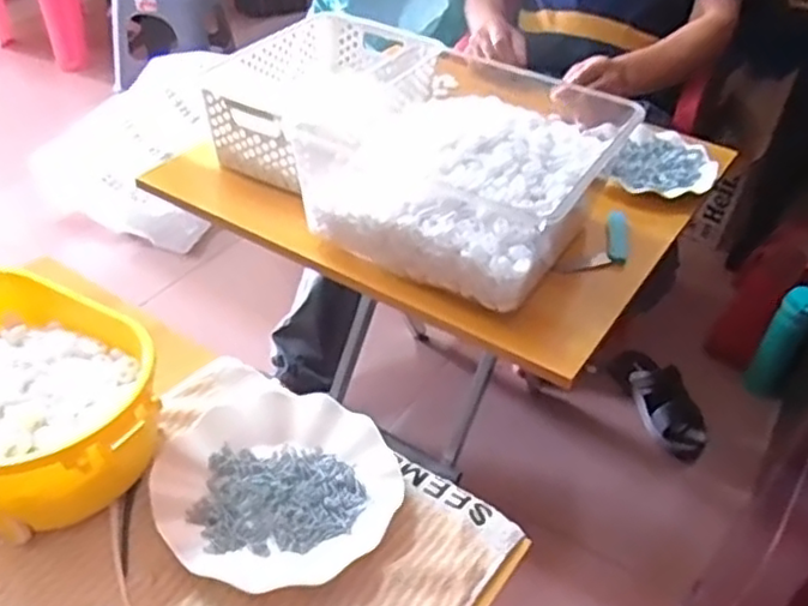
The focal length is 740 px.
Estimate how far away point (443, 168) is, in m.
0.789
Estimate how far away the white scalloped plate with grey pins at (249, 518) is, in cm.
58.7
